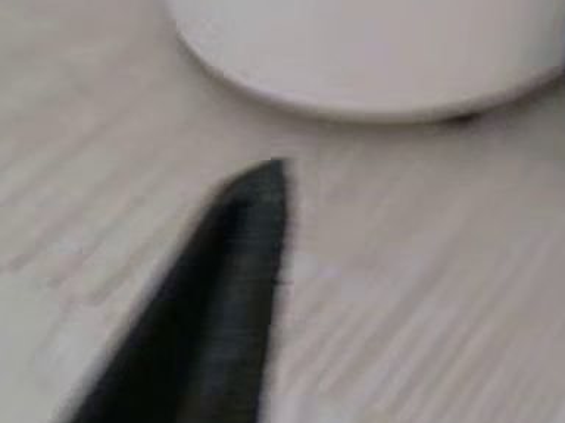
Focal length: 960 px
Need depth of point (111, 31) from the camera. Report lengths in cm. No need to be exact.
50 cm
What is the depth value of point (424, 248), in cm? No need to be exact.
37 cm
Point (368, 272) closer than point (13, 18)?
yes
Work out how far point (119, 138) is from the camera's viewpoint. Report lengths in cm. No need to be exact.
44 cm
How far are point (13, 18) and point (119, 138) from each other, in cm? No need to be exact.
12 cm
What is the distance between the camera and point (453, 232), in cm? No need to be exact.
37 cm
